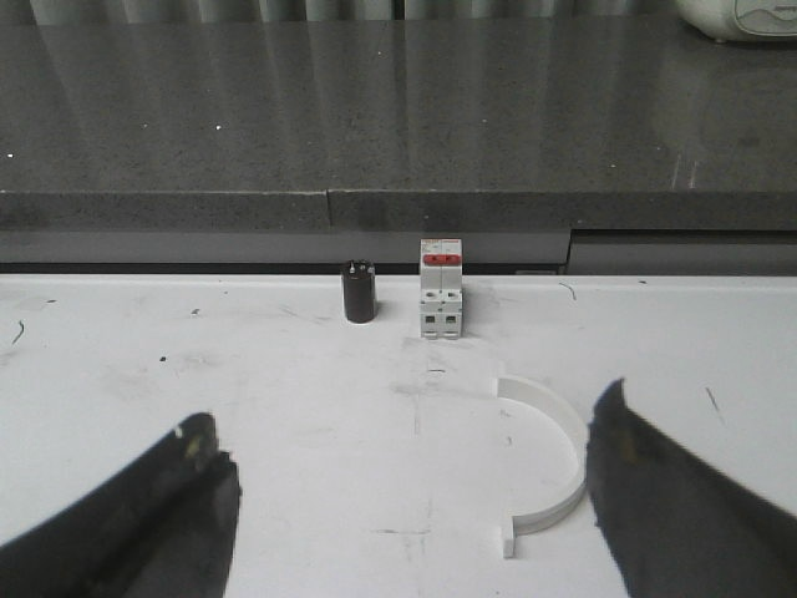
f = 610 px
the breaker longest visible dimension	8.4 cm
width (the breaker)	3.4 cm
